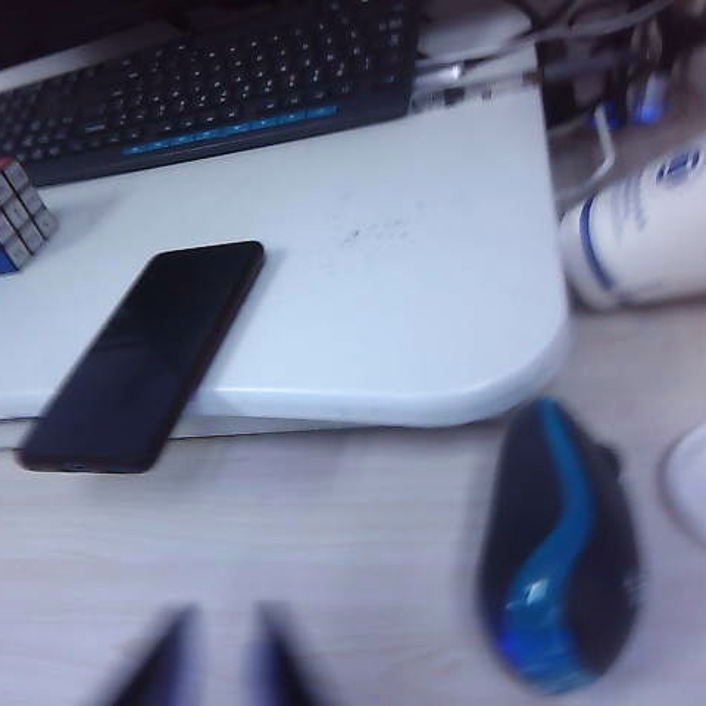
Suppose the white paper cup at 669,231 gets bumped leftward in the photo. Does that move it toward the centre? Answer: Yes.
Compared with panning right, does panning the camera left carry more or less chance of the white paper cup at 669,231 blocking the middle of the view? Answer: Less.
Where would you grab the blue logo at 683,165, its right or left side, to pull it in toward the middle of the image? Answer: Left.
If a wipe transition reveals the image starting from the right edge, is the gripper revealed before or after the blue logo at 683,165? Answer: After.
